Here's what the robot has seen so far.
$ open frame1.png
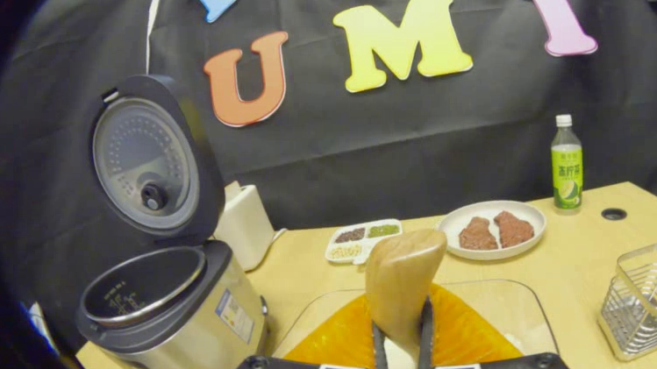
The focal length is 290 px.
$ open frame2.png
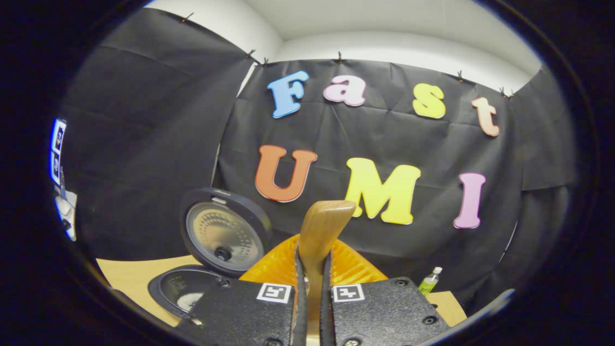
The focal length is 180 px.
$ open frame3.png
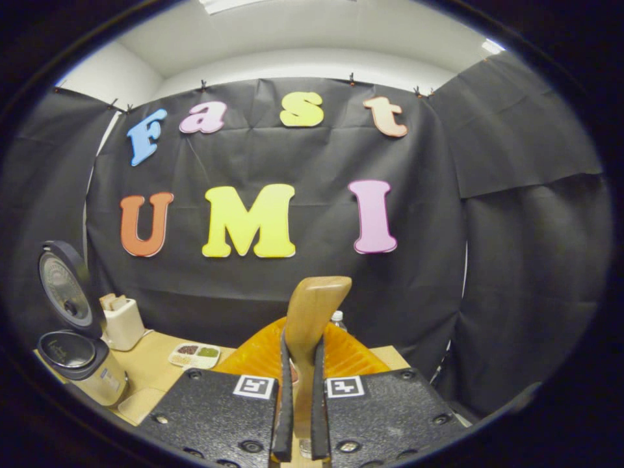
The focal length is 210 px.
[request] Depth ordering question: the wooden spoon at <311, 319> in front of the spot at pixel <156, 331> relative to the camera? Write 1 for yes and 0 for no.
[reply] 1
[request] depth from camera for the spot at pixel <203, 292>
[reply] 70.1 cm
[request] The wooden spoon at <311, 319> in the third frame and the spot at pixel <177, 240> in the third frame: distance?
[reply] 80.7 cm
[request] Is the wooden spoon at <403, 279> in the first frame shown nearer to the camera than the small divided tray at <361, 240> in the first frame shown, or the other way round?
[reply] The wooden spoon
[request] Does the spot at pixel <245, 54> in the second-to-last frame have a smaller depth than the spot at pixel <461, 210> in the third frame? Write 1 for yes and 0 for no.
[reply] 0
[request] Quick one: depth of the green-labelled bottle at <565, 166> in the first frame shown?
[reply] 39.5 cm
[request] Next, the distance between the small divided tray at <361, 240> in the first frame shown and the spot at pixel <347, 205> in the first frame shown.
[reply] 23.9 cm
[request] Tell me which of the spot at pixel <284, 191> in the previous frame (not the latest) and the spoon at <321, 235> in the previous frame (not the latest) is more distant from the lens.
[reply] The spot at pixel <284, 191> in the previous frame (not the latest)
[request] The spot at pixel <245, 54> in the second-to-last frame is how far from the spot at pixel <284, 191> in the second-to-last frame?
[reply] 110.8 cm
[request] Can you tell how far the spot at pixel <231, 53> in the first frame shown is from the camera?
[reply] 80.7 cm
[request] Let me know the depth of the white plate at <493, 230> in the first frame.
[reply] 46.5 cm
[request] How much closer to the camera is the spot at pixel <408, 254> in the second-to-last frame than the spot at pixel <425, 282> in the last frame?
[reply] 13.8 cm
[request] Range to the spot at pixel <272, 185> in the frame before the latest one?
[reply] 85.8 cm
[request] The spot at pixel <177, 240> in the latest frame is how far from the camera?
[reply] 70.8 cm
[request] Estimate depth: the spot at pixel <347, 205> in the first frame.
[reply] 81.9 cm
